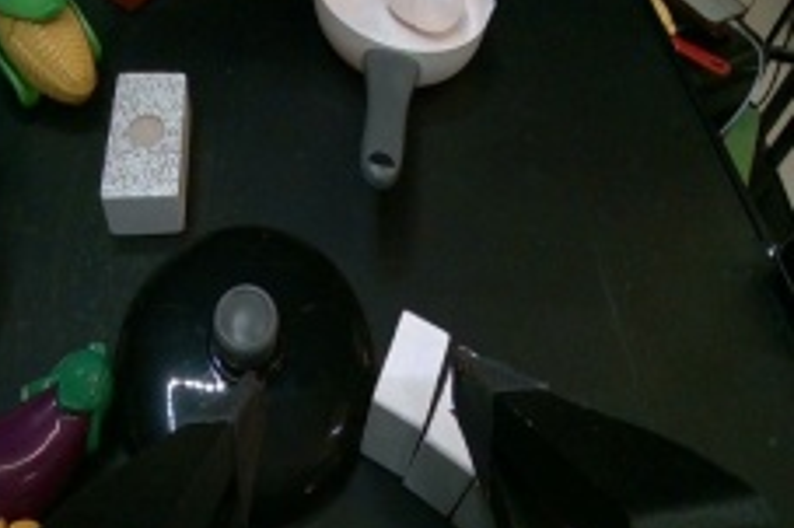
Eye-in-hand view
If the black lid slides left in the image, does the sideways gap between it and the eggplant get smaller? Yes
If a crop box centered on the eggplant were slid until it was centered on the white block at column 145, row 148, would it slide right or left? Right
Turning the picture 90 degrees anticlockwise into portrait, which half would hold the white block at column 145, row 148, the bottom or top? Bottom
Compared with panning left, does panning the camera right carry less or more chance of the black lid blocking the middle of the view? Less
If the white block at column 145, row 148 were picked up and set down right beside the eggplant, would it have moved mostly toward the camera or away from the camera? Toward the camera
